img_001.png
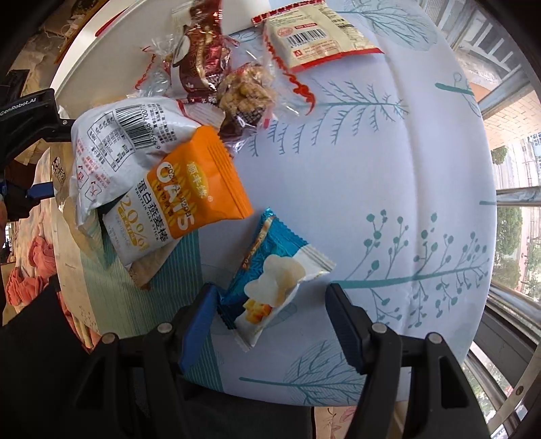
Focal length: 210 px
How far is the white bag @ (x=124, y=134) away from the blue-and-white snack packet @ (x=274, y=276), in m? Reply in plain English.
0.113 meters

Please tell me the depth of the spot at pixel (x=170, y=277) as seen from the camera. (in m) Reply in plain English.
0.153 meters.

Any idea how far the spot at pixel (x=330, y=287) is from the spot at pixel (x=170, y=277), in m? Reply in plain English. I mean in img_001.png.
It's about 0.123 meters.

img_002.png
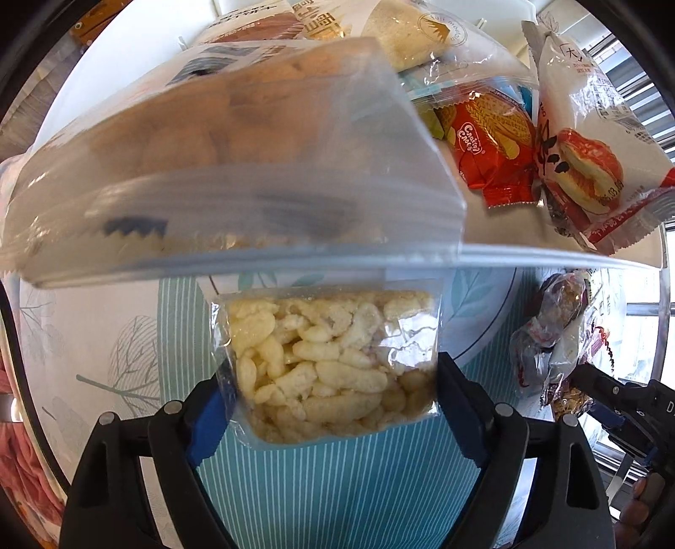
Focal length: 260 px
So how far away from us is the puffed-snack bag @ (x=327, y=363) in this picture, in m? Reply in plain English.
Approximately 0.087 meters.

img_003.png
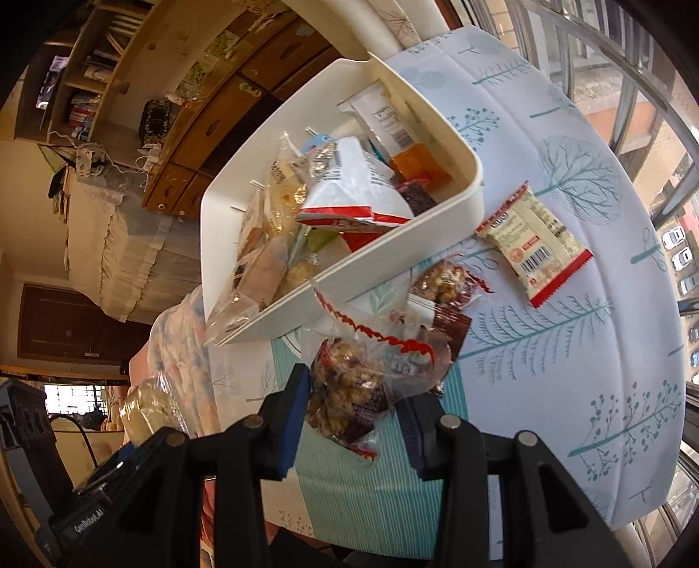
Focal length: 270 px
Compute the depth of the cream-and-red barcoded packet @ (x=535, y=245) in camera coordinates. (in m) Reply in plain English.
0.169 meters from the camera.

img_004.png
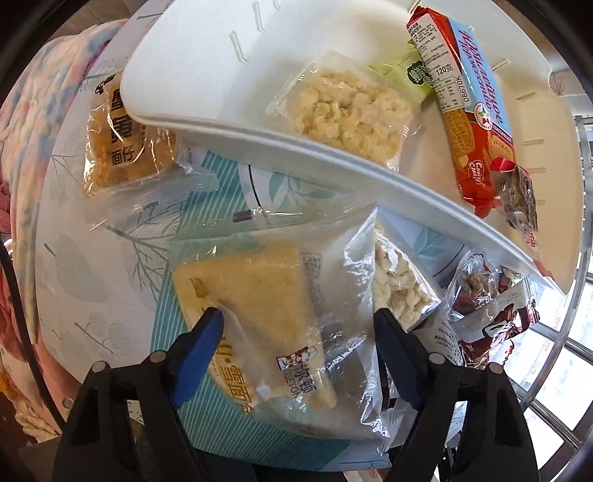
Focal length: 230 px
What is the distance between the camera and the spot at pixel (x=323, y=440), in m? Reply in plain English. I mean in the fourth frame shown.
The depth is 0.183 meters.

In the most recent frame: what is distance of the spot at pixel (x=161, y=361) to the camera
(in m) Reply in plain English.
Depth: 0.066 meters.

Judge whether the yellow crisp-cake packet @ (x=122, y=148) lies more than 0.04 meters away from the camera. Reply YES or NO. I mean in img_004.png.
YES.

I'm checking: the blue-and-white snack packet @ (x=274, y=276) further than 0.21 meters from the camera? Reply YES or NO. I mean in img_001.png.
NO.

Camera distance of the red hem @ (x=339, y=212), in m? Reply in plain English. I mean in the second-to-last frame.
It's roughly 0.166 meters from the lens.

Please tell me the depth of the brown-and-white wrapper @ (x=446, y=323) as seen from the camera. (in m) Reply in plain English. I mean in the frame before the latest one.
The brown-and-white wrapper @ (x=446, y=323) sits about 0.194 meters away.

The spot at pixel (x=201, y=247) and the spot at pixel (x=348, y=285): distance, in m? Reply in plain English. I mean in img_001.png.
I'd say 0.102 meters.

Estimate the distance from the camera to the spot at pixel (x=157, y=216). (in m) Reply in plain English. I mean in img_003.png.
Around 1.134 meters.

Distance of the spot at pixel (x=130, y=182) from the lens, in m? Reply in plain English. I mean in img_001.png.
The spot at pixel (x=130, y=182) sits about 0.103 meters away.

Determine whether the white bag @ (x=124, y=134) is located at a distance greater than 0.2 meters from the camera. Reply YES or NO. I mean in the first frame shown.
NO.

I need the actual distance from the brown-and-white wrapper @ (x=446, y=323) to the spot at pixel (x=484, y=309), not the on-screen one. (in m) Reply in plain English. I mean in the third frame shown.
Around 0.042 meters, point to point.

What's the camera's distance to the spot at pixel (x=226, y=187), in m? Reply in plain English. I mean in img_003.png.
Looks like 0.352 meters.

